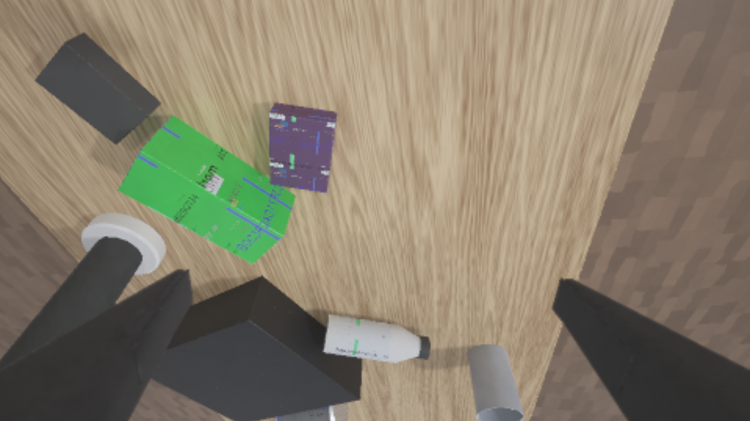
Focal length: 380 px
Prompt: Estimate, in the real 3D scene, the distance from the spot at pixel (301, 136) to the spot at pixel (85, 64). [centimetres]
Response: Approx. 17.4 centimeters.

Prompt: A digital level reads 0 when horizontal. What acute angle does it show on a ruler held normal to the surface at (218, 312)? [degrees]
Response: Approx. 0°.

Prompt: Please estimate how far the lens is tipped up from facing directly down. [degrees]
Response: Approx. 42°.

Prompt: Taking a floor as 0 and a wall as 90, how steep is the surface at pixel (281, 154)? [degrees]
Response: Approx. 0°.

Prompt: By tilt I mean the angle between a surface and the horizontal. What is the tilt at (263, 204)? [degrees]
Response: Approx. 90°.

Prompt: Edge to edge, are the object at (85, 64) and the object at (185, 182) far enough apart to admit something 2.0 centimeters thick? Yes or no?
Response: No.

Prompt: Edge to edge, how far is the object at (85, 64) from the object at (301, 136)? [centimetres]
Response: Approx. 10.1 centimeters.

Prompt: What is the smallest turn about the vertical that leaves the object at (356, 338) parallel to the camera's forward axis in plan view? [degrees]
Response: Approx. 81°.

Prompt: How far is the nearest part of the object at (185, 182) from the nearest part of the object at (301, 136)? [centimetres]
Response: Approx. 0.9 centimeters.

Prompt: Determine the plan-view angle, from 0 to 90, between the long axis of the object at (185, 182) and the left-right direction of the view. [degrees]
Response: Approx. 43°.

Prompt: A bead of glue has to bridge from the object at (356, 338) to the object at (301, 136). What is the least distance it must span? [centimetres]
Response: Approx. 22.1 centimeters.

